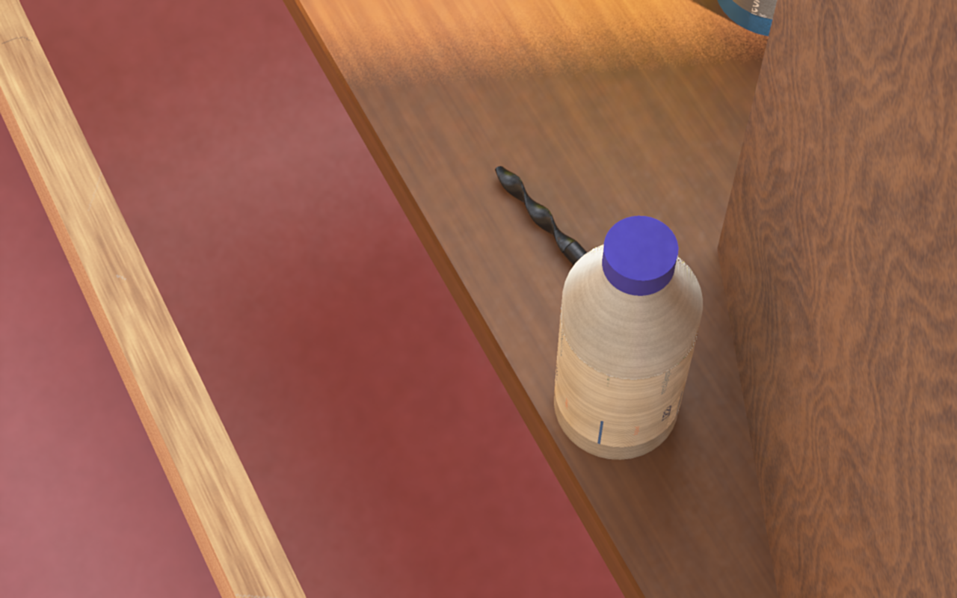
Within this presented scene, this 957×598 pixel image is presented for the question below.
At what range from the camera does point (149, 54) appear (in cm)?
202.6

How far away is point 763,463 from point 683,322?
0.346ft

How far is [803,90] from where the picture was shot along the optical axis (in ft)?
2.10

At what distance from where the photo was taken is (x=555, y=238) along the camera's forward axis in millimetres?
844

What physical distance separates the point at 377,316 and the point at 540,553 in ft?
1.07

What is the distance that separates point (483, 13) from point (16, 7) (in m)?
0.32

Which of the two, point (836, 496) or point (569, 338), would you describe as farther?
point (569, 338)

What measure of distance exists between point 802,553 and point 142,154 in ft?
4.55

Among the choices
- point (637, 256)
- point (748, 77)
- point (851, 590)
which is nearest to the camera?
point (851, 590)

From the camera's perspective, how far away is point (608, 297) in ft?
2.27

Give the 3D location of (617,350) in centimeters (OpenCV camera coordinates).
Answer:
(5.8, 2.2, 70.3)

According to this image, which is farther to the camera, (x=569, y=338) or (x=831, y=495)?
(x=569, y=338)

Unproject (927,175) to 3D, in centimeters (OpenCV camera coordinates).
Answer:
(13.2, -3.6, 49.6)

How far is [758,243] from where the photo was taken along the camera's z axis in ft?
2.45

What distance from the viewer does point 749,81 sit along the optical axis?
35.35 inches

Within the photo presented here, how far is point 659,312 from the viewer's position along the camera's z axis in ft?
2.28

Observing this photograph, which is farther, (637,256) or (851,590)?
(637,256)

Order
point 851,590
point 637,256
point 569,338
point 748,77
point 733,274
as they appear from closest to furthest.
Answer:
1. point 851,590
2. point 637,256
3. point 569,338
4. point 733,274
5. point 748,77

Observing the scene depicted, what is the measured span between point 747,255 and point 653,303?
10.1cm

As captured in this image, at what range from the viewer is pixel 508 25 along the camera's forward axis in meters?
0.92

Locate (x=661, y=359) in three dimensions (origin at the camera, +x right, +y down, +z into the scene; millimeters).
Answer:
(76, 25, 706)

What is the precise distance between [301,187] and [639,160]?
1.10 meters

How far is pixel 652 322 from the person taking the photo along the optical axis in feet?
2.28
